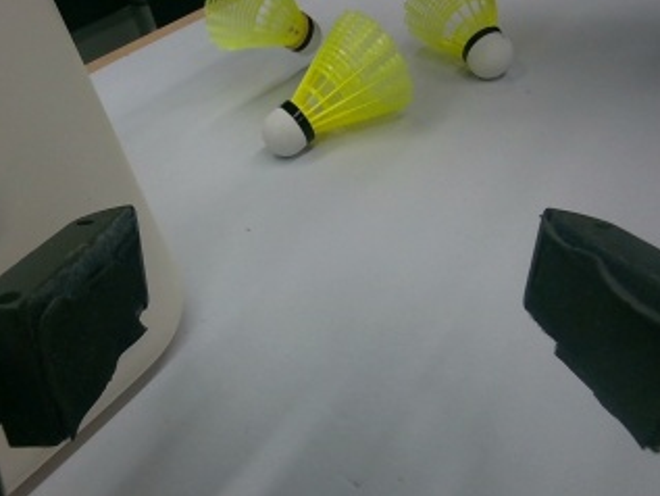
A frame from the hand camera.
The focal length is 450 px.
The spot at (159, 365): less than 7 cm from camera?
No
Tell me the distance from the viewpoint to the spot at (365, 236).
20.0 cm
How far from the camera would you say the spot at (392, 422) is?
13.7 cm
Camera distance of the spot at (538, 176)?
21.6 cm
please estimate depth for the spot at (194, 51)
40.6 cm
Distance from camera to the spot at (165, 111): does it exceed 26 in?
No
